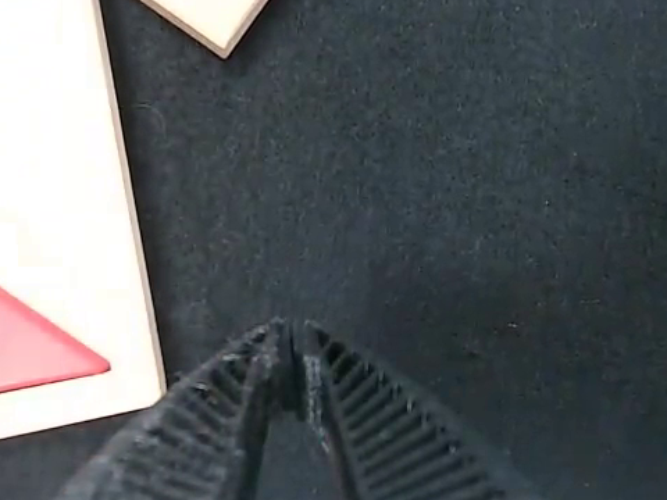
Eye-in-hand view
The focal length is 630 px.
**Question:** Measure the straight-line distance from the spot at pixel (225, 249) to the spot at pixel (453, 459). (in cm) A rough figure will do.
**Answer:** 9 cm

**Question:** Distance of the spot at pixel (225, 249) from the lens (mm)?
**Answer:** 164 mm

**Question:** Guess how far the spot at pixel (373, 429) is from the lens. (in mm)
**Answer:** 103 mm

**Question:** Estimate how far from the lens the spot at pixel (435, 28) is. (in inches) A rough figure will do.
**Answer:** 7 in

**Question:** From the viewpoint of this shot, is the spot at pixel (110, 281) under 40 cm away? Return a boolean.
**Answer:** true

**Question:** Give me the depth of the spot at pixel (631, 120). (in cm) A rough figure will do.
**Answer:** 18 cm

